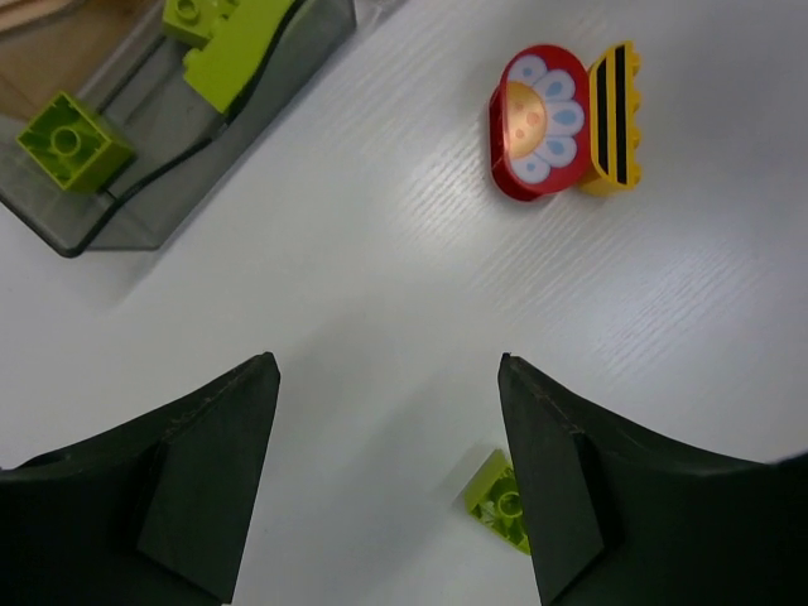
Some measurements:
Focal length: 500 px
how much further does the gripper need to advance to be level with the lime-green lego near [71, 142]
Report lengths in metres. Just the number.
0.122
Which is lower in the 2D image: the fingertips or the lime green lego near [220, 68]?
the fingertips
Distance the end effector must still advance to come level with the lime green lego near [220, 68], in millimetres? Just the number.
114
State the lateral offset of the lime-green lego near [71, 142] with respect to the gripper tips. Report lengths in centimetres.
left by 14.8
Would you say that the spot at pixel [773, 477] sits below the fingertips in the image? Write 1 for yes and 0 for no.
1
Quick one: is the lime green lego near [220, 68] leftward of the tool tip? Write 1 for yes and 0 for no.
1
